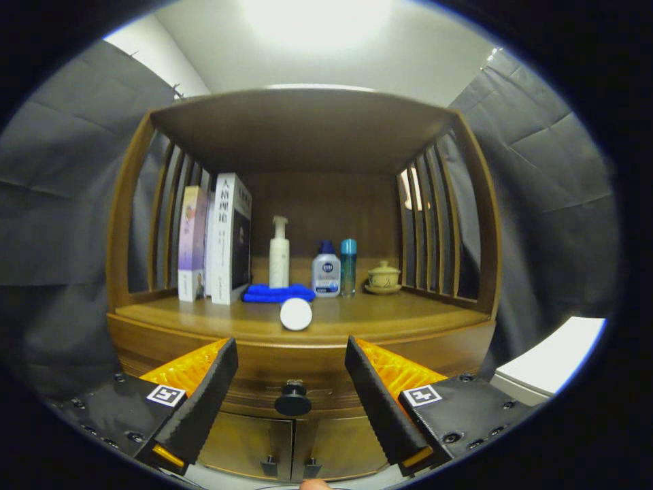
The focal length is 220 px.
Input: If I drew a straight line from the folded blue cloth at pixel x=277, y=293 to the surface at x=294, y=360, how long would it be? Answer in cm. Digits only.
Output: 21.2
Input: The lidded cup at pixel x=383, y=278 is how far from the camera? Answer in cm. Digits only.
Output: 49.9
Input: From the camera, how far is the surface at x=410, y=367? Answer in cm. Digits only.
Output: 9.8
Input: I'd like the distance from the camera to the white pump bottle at pixel x=279, y=253. Answer in cm. Digits only.
Output: 47.3
Input: Need depth of the folded blue cloth at pixel x=277, y=293 from the camera. Answer in cm. Digits only.
Output: 40.2
Input: how much behind the surface at x=294, y=360 is the countertop stand books at pixel x=220, y=238
Answer in cm. Digits only.
Output: 16.0
Input: Camera distance of the surface at x=371, y=96? Answer in cm. Digits only.
Output: 28.4
